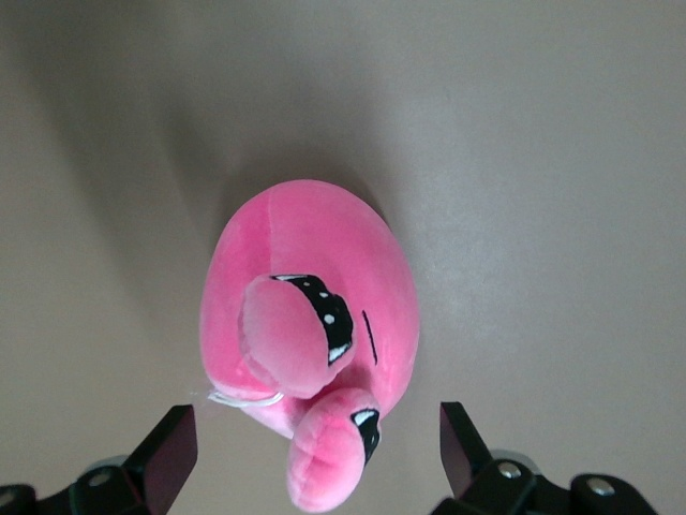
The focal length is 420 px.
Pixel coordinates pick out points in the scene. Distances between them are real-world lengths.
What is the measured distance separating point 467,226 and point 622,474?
10.32 inches

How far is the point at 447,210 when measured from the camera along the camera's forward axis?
339mm

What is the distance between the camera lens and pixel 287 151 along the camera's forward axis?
34.5 cm

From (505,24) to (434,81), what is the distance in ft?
0.212

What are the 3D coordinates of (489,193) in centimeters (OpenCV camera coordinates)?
(11.6, -5.3, 33.3)

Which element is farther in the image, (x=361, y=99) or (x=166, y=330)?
(x=166, y=330)

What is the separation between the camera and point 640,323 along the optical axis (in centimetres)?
33.8

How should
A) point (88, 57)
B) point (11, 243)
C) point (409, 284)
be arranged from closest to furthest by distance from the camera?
point (409, 284) < point (88, 57) < point (11, 243)

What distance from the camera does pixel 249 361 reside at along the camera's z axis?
0.560 feet

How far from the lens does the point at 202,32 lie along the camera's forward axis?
335 mm

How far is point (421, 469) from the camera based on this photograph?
38.4 cm

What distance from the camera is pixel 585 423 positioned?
359mm

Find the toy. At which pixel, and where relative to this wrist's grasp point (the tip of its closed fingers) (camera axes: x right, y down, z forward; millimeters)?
(312, 291), offset (-5, -45, 30)

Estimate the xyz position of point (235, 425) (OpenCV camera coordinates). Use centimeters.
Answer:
(-10.6, 16.0, 39.8)

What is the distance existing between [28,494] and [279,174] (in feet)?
0.926

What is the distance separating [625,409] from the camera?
1.157 ft

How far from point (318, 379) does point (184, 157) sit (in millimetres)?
259

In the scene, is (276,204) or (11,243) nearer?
(276,204)
